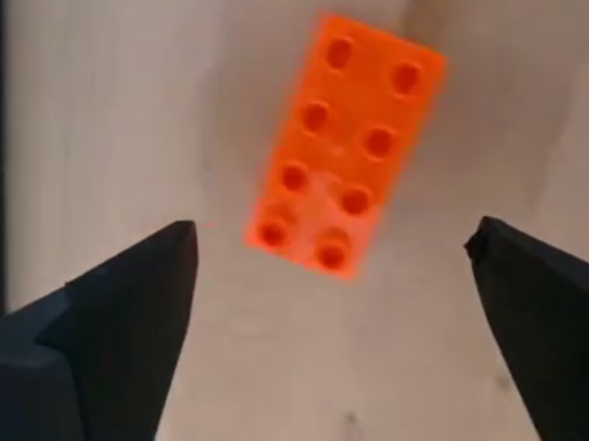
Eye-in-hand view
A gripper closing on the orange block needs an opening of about one inch.
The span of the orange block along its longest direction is two inches.
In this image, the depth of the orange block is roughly four inches.
